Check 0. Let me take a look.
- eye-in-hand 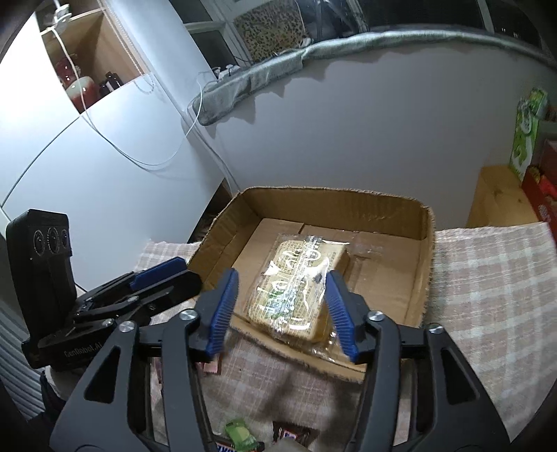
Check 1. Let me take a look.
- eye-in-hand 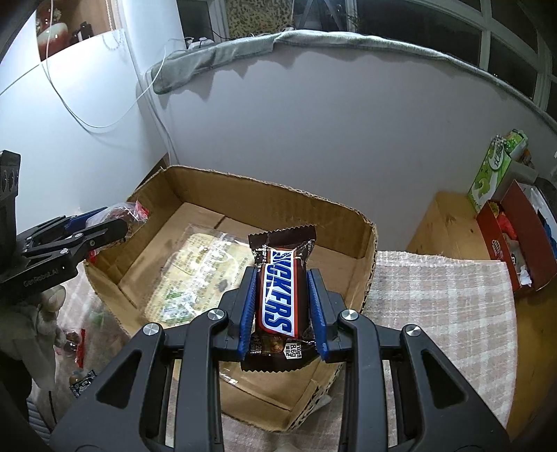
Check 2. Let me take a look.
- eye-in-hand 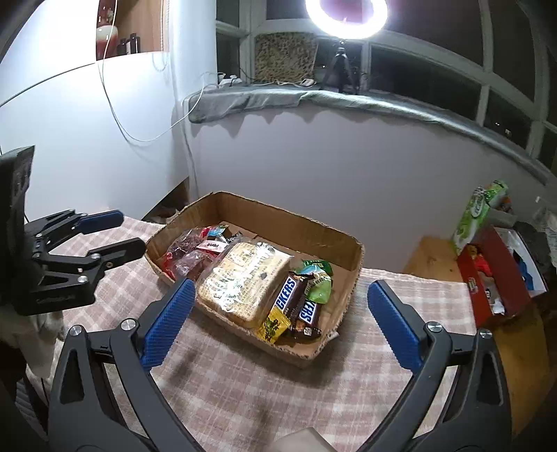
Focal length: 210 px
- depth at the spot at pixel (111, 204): 47 centimetres
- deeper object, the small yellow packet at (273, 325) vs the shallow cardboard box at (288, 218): The shallow cardboard box
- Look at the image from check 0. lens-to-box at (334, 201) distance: 24 centimetres
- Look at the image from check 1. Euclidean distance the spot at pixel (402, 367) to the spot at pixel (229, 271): 14 centimetres
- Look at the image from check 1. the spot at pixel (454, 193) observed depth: 56 centimetres
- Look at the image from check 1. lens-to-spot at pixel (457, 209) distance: 52 centimetres
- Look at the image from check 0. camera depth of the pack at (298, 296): 20 centimetres
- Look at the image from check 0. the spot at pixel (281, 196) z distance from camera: 29 centimetres
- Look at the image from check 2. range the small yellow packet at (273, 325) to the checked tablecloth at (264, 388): 8 centimetres
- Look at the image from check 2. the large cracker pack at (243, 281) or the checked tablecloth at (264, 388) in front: The checked tablecloth
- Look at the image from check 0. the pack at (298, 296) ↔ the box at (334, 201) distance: 11 centimetres
